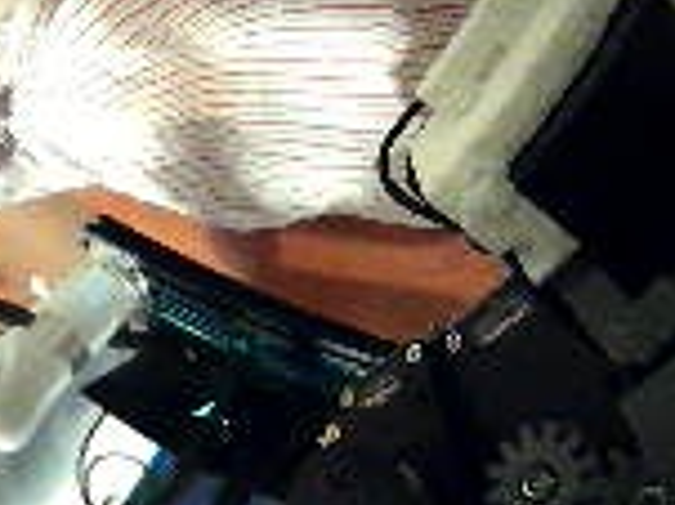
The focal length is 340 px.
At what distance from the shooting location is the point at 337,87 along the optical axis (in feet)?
0.496

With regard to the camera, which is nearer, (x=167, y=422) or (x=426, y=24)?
(x=426, y=24)

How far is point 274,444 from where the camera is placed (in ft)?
1.676

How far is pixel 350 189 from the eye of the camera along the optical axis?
0.625ft

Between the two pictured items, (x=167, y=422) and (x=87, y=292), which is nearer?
(x=87, y=292)

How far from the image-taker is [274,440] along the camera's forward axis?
0.516 m

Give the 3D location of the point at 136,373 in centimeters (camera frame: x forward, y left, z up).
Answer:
(53.9, 33.8, -23.0)

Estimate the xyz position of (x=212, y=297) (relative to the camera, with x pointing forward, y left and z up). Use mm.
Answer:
(437, 161, -64)

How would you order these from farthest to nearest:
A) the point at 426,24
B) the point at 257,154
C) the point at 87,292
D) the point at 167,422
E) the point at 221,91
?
the point at 167,422 > the point at 87,292 > the point at 257,154 > the point at 221,91 > the point at 426,24

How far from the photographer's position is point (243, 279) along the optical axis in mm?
300

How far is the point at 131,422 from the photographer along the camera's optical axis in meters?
0.443

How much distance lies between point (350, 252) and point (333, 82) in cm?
12.3

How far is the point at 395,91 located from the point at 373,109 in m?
0.015

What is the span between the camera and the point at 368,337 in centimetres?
42.7

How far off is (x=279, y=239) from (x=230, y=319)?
25.0 centimetres

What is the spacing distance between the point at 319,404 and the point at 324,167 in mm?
461

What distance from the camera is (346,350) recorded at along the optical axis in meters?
0.422

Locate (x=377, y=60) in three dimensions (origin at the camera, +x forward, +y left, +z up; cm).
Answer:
(13.8, -2.0, 8.7)

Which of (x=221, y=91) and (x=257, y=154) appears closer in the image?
(x=221, y=91)

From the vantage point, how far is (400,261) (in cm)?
23.4

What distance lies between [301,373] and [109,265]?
322 millimetres

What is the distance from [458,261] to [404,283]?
0.043 metres

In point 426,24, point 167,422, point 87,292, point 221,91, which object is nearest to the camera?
point 426,24
